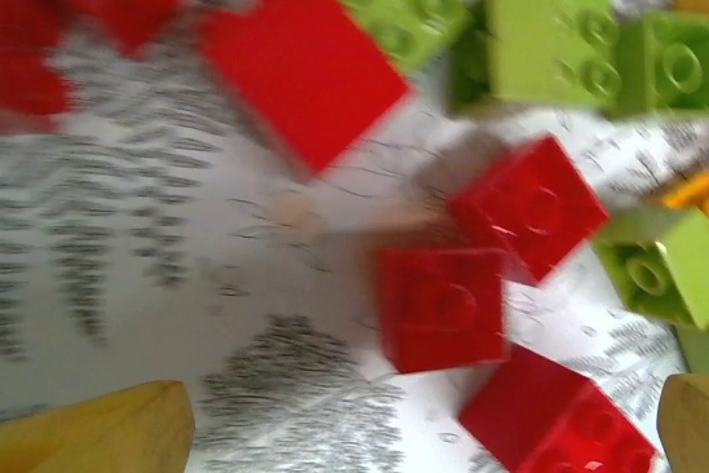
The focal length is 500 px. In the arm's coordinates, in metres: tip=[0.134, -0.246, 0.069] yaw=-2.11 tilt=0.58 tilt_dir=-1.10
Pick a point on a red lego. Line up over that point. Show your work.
Red lego: pixel (541, 416)
Where the gripper would land: (359, 339)
Error right in the picture: about 0.041 m
Error up in the picture: about -0.018 m
Picture right, in the arm's axes = (cos(yaw), sin(yaw)) = (cos(-2.11), sin(-2.11)) = (-0.513, -0.858)
Picture up, in the arm's axes = (-sin(yaw), cos(yaw)) = (0.858, -0.513)
Move = error right * picture right + error up * picture up = 0.041 * (-0.513, -0.858) + (-0.018) * (0.858, -0.513) = (-0.036, -0.026) m
Goal = tip + move = (0.134, -0.246) + (-0.036, -0.026) = (0.098, -0.272) m
Distance to move = sqrt((-0.036)^2 + (-0.026)^2) = 0.044 m
Lined up before the move (within 0.02 m)? 0.044 >= 0.02, so no
